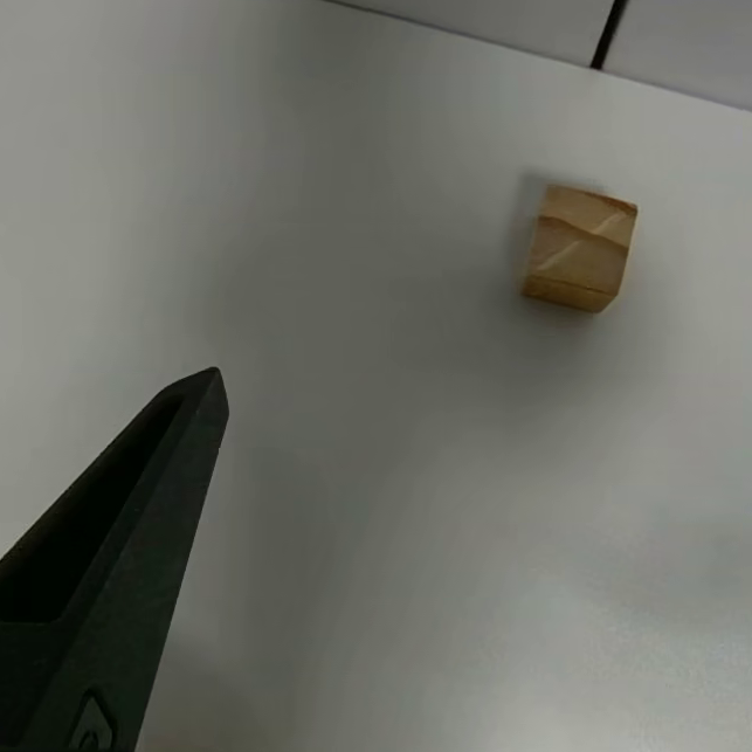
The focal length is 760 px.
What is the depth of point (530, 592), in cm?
23.2
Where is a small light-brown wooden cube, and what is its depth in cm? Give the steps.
Pixel: (586, 222)
Endpoints: (533, 238), (626, 260)
Apparent size = sqrt((626 - 533)^2 + (260 - 238)^2) = 96 px
Actual size: about 2.7 cm
Depth = focal length * actual size / apparent size = 760 * 2.7 / 96 = 21.4 cm
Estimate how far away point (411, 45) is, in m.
0.244
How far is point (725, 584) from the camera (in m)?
0.233
